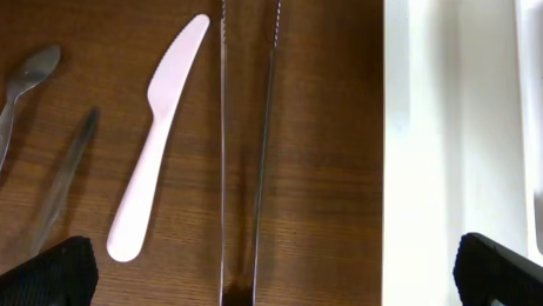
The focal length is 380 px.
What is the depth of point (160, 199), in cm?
25.0
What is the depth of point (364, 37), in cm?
28.7
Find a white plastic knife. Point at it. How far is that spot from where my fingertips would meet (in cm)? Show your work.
Where the fingertips would meet: at (274, 256), depth ~ 9.5 cm
White plastic knife: at (168, 79), depth ~ 26.2 cm
Ahead = object depth - fingertip depth = 26.2 - 9.5 = 16.7 cm
Right of the fingertips ~ -7.4 cm
Down from the fingertips ~ -6.2 cm
Straight-line distance = sqrt(ahead**2 + right**2 + down**2) = sqrt(16.7**2 + (-7.4)**2 + (-6.2)**2) = 19.3 cm
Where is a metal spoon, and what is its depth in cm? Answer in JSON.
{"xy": [40, 62], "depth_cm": 25.6}
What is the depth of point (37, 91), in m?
0.25
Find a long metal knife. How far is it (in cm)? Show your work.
Pixel: (54, 203)
Edge pixels: (31, 254), (97, 109)
Size in pixels = sqrt((97 - 31)**2 + (254 - 109)**2) = 159 px
Real size ~ 9.8 cm
Distance = focal length * real size / size in pixels = 380 * 9.8 / 159 = 23.4 cm
